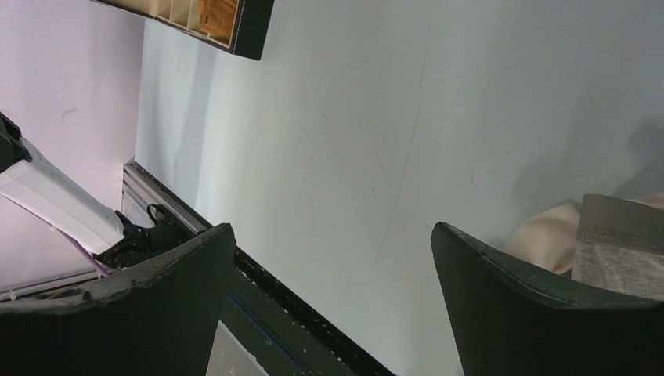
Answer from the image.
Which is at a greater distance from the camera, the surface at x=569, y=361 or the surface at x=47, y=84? the surface at x=47, y=84
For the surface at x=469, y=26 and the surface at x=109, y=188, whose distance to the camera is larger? the surface at x=109, y=188
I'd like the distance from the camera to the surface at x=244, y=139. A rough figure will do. 51 centimeters
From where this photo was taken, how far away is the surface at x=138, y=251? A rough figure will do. 57 centimeters
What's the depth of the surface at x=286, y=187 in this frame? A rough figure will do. 46 centimeters
